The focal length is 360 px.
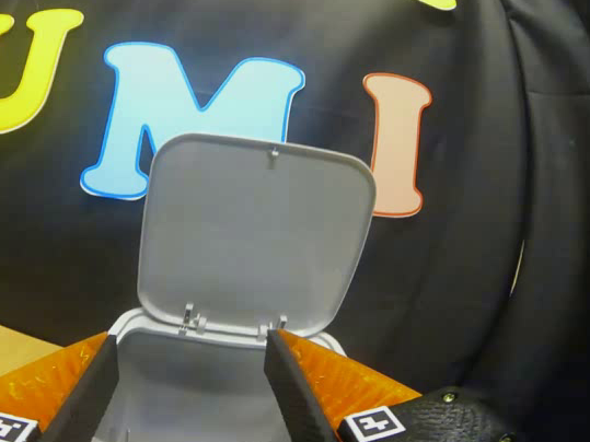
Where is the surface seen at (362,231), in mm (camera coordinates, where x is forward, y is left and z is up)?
(288, -57, -10)

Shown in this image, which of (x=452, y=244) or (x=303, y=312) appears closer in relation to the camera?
(x=303, y=312)

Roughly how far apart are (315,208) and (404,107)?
451 mm

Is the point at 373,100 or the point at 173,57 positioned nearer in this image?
the point at 173,57

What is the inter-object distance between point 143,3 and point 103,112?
0.248m

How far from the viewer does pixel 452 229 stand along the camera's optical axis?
67.0 centimetres

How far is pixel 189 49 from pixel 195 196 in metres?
0.400

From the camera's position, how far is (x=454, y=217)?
2.193ft

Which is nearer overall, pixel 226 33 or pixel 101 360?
pixel 101 360

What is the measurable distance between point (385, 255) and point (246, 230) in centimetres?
43.0

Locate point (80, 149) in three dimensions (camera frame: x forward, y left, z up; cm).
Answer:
(46.9, 33.9, 12.8)

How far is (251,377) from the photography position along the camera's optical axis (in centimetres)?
31.1

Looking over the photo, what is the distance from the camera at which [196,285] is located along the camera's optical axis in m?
0.270

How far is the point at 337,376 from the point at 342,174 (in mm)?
185

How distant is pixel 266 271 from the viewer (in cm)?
28.0

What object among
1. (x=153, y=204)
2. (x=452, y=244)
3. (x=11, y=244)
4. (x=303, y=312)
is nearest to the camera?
(x=153, y=204)

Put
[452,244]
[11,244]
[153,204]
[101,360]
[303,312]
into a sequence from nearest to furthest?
[101,360] → [153,204] → [303,312] → [11,244] → [452,244]

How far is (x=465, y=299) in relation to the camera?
0.703 metres

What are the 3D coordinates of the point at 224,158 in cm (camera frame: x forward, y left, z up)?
(24.4, 5.0, 5.1)

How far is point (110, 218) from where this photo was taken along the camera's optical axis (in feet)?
1.633

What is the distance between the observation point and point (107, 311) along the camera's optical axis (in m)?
0.522

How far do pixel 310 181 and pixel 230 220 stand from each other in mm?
69

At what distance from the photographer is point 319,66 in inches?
21.89
